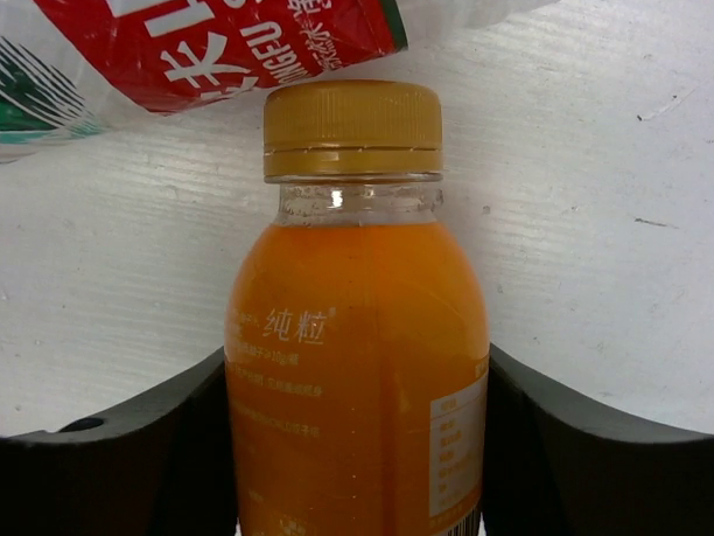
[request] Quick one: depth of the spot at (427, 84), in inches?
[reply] 4.7 in
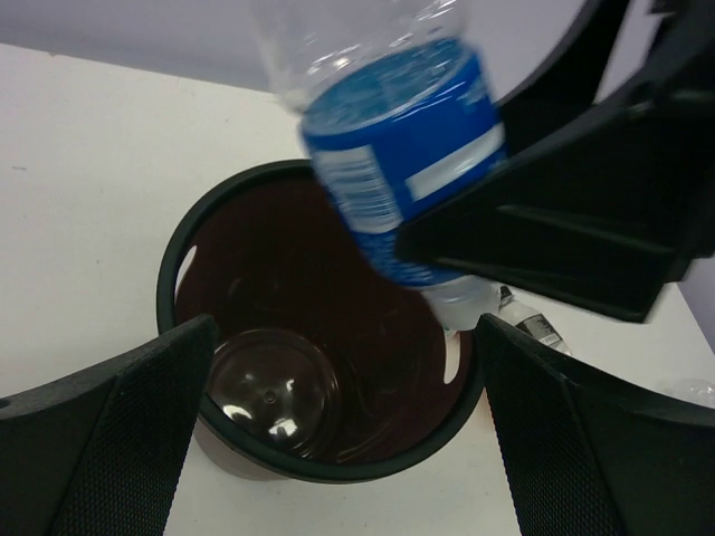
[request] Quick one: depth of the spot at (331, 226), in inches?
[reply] 12.7 in
